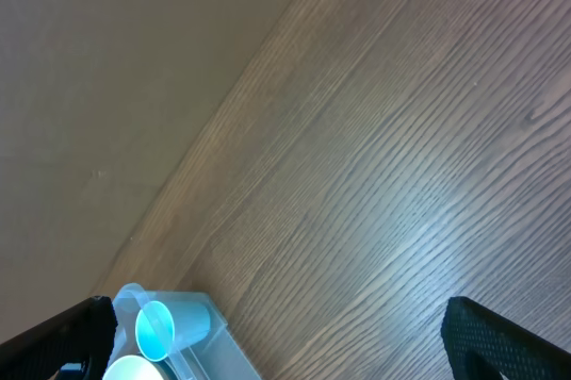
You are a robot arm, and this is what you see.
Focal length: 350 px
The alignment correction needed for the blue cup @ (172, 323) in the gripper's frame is 13.2 centimeters left and 26.6 centimeters down.
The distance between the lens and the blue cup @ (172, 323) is 43.9 centimeters.
